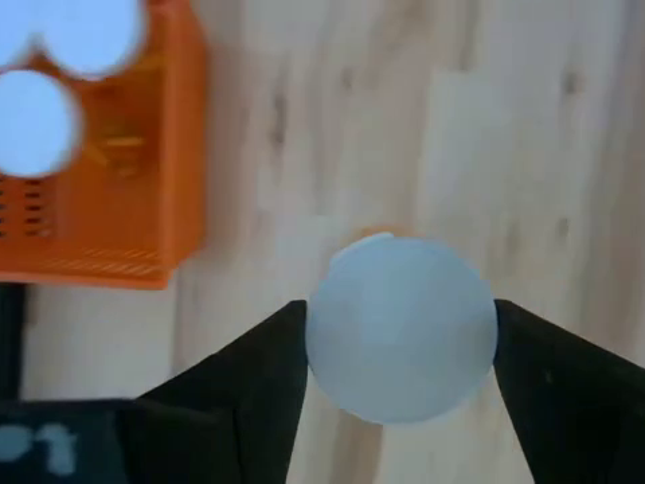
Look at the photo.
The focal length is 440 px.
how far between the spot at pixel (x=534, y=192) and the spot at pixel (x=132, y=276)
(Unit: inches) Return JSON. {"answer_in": 8.1}
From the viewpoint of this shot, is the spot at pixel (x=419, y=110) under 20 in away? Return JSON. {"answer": true}
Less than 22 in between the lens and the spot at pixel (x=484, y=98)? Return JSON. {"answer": true}
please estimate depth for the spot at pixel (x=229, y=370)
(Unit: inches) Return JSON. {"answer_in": 2.8}
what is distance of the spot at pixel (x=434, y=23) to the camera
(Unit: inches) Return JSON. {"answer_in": 9.0}
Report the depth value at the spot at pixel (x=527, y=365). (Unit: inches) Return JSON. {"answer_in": 3.2}
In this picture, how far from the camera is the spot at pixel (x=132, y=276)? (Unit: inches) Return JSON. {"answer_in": 8.2}
